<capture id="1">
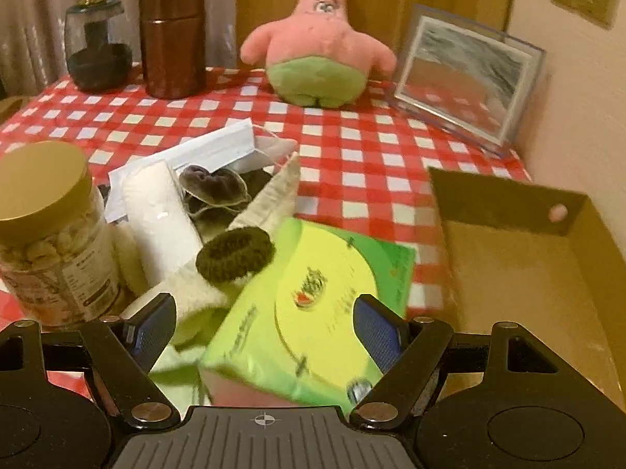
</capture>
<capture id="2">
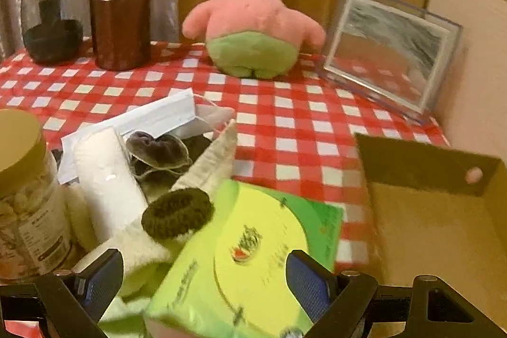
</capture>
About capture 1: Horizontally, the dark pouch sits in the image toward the left.
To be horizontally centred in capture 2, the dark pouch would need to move right.
